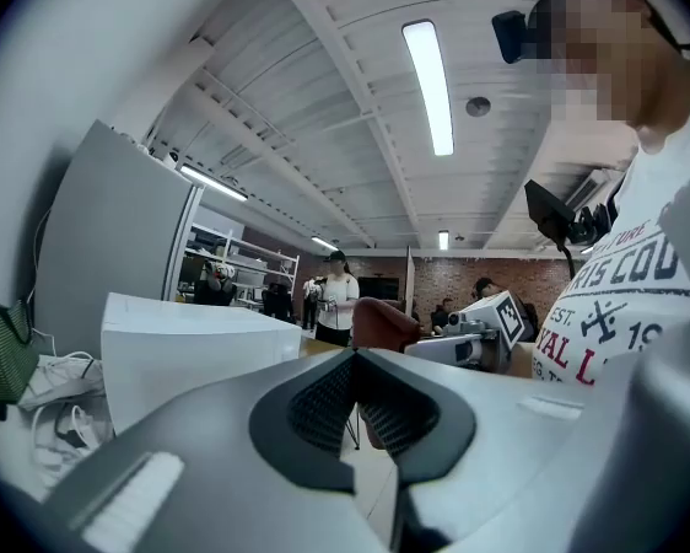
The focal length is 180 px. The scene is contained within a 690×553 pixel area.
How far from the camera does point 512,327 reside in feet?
0.64

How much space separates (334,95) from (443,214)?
3.00 metres

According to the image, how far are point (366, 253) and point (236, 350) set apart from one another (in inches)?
189.45

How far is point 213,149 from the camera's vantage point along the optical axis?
2.14m

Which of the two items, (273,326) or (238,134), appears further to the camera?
(238,134)

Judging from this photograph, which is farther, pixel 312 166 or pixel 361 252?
pixel 361 252

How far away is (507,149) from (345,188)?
98.14 inches

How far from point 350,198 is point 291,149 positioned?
146.8cm

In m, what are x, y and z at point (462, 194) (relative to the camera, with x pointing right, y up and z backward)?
(1.966, 1.348, -2.598)

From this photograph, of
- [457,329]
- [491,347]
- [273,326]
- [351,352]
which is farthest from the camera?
[273,326]

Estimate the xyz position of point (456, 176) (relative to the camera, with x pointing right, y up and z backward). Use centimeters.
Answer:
(161.4, 143.6, -220.6)

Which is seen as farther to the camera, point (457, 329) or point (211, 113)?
point (211, 113)

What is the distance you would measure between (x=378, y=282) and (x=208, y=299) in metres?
3.62

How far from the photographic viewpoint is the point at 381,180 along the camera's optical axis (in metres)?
2.64

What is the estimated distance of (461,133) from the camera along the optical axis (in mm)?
1481

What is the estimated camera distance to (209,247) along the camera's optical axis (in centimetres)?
317.2

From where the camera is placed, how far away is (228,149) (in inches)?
85.14

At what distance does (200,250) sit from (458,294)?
5635mm

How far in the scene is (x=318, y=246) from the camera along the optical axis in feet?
16.26

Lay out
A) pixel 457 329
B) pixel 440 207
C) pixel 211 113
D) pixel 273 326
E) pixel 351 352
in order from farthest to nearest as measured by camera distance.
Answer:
pixel 440 207 → pixel 211 113 → pixel 273 326 → pixel 457 329 → pixel 351 352

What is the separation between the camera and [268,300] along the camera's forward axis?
9.722 ft

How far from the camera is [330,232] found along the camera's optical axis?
4.85 metres

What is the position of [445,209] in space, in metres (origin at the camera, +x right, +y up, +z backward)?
(1.943, 1.282, -3.173)
